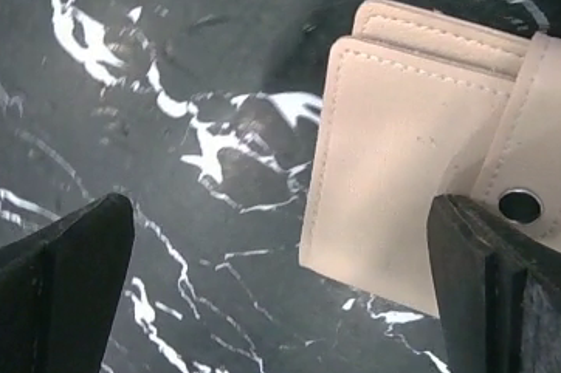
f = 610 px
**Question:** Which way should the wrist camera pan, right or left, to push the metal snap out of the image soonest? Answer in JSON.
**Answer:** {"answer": "left"}

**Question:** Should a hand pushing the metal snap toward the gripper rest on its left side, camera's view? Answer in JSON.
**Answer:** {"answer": "no"}

